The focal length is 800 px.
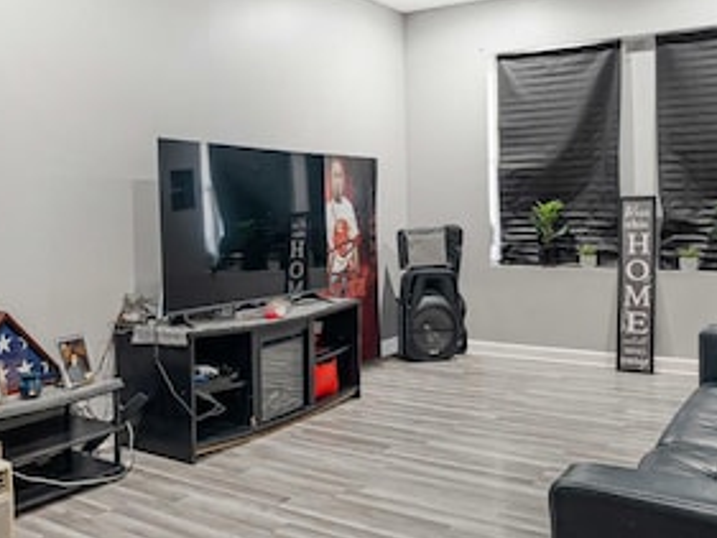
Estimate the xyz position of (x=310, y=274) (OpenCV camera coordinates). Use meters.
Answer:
(-0.30, 0.02, 4.67)

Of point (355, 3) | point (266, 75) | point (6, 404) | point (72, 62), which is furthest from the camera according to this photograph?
point (355, 3)

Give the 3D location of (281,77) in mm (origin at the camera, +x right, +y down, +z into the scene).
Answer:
(-501, -1230, 5029)

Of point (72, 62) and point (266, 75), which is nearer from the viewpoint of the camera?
point (72, 62)

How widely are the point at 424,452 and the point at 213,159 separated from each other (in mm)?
1710

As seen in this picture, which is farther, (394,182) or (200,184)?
(394,182)

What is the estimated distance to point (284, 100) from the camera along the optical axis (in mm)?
5047

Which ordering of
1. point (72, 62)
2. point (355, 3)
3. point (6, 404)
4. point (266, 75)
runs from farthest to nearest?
point (355, 3), point (266, 75), point (72, 62), point (6, 404)

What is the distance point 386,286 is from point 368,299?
46 cm

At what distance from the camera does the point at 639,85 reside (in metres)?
5.76

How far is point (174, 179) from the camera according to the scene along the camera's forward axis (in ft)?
12.1

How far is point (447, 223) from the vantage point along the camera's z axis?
6.43m

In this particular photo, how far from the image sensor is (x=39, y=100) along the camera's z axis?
3401 millimetres

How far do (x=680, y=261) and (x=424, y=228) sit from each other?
1775 mm

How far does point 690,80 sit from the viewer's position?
5605mm

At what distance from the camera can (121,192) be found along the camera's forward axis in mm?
3834

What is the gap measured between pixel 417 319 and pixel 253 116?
6.52 feet

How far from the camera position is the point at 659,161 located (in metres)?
5.71

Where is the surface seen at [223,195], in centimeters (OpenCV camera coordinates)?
(-69, -38, 397)

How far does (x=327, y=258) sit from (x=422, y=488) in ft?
6.09

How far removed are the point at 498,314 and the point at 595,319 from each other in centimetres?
68

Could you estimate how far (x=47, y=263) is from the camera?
3456mm

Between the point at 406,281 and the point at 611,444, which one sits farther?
the point at 406,281
